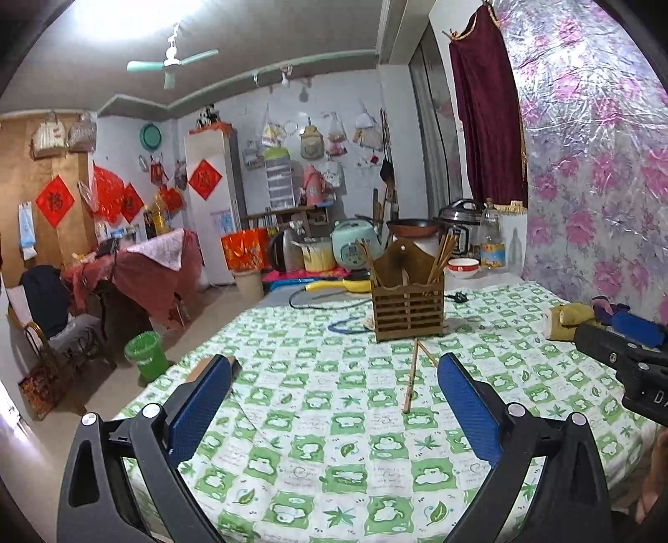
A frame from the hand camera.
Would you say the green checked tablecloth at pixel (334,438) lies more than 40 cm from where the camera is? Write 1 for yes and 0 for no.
0
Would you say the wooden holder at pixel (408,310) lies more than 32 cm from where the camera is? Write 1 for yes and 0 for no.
1
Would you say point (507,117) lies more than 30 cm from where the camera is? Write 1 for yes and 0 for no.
1
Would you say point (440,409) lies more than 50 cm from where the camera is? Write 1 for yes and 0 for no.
0
